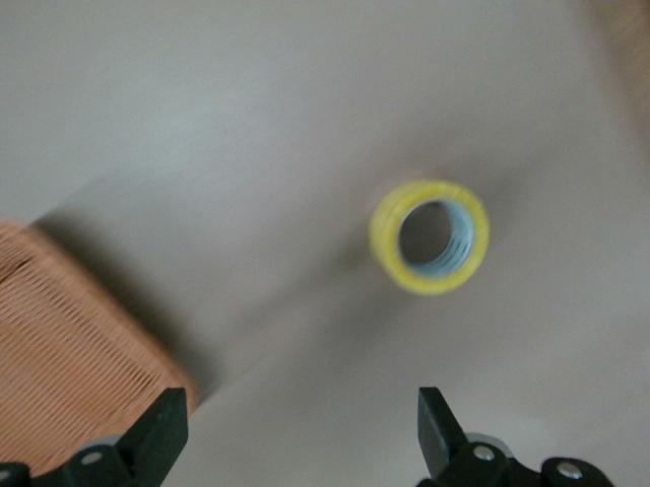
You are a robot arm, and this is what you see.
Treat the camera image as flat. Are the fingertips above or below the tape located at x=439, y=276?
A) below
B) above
A
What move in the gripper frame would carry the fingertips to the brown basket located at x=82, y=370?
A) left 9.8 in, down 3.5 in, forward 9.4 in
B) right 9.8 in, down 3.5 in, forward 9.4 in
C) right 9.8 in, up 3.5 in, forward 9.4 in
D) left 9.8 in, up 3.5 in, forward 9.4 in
A
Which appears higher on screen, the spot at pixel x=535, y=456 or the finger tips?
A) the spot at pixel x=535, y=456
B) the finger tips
B
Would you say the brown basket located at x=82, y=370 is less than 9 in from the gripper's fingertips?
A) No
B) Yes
A
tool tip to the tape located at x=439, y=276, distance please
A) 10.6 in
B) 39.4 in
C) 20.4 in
A
